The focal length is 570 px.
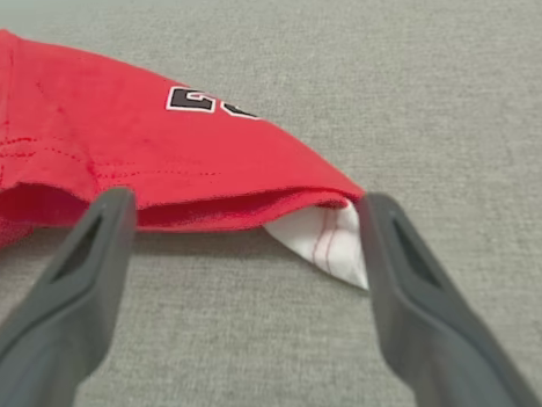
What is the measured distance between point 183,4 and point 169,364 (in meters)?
0.26

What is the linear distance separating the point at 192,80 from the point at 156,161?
0.345ft

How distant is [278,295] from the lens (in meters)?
0.18

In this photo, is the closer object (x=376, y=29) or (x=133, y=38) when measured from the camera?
(x=376, y=29)

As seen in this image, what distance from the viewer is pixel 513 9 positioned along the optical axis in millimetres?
291

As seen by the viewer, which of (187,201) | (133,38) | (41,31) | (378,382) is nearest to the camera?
(378,382)

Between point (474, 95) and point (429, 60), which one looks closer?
point (474, 95)

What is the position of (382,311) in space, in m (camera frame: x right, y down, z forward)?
(0.017, 0.017, 0.089)

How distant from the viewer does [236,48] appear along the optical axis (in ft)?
0.98

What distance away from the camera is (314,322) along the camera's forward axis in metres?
0.17

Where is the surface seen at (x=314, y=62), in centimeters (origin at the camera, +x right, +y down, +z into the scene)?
(2.1, -6.9, 27.4)

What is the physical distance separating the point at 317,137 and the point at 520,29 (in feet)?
0.41

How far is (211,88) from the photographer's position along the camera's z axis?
0.27 metres

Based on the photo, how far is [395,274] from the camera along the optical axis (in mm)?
87

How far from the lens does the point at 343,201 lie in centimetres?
17.2

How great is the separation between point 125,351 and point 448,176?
0.12 metres

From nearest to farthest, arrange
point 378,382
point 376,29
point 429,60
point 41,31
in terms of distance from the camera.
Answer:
point 378,382
point 429,60
point 376,29
point 41,31

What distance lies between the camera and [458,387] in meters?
0.07

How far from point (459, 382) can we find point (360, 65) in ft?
0.70

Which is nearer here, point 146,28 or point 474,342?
point 474,342

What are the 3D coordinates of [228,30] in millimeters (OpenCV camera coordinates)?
(-24, -98, 316)

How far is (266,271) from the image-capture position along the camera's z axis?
0.602ft

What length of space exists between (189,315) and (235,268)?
0.02m
